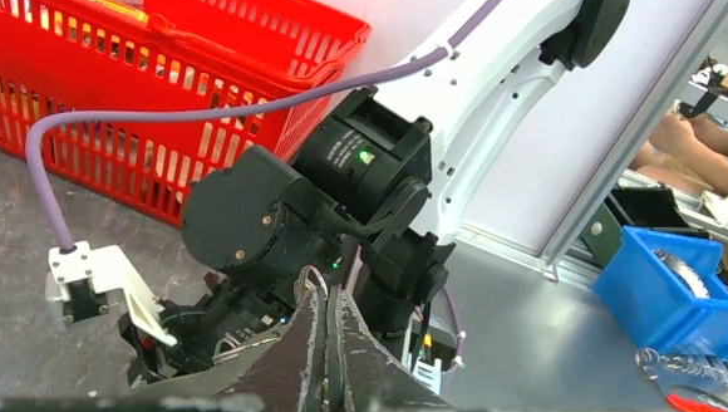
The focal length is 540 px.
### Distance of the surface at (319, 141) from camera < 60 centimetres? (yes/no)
Yes.

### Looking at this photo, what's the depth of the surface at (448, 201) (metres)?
0.517

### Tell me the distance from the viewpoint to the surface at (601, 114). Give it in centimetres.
78.2

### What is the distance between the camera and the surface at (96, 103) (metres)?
0.563

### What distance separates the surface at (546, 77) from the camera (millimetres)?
473

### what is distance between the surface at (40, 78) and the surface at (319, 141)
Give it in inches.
15.4

